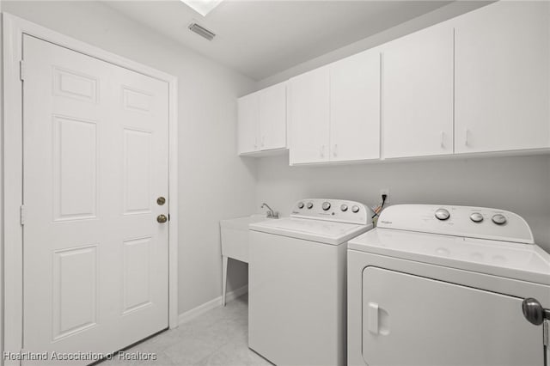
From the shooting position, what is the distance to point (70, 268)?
1.46m

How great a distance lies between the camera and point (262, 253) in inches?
62.6

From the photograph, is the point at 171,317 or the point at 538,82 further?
the point at 171,317

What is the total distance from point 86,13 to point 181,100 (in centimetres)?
77

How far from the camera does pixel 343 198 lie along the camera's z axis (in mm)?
2117

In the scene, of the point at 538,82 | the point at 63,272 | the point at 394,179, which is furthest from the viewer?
the point at 394,179

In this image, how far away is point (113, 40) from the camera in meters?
1.65

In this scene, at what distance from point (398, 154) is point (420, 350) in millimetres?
1055

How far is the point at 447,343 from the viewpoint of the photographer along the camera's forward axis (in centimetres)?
99

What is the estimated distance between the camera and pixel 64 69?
4.70 feet

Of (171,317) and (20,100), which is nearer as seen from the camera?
(20,100)

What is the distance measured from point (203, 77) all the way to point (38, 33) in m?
1.12

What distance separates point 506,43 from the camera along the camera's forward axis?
1165 millimetres

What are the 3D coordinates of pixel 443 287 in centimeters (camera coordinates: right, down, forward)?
(72, 45, 99)

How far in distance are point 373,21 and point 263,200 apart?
6.39 ft

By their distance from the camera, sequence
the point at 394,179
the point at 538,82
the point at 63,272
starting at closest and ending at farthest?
the point at 538,82 → the point at 63,272 → the point at 394,179

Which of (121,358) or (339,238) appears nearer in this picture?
(339,238)

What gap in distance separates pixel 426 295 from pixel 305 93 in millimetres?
1576

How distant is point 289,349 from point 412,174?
1.50m

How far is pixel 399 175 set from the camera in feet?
6.00

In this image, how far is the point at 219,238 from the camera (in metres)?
2.36

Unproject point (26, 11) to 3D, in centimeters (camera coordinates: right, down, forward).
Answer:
(-140, -97, 131)

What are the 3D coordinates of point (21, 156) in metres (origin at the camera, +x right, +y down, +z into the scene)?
(-1.41, -0.15, 1.29)
